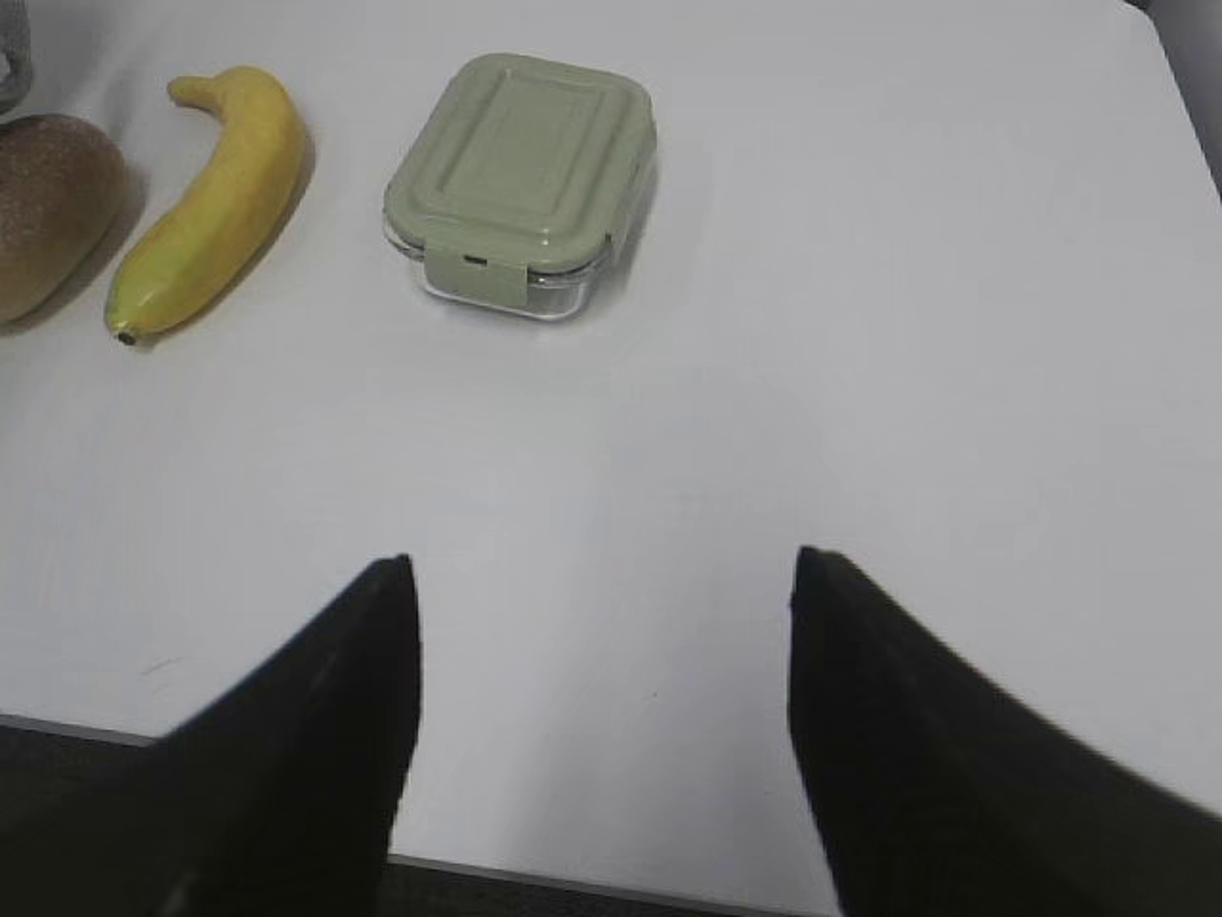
What's the lunch box's width? (in m) Format: JSON
=> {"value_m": 0.111}
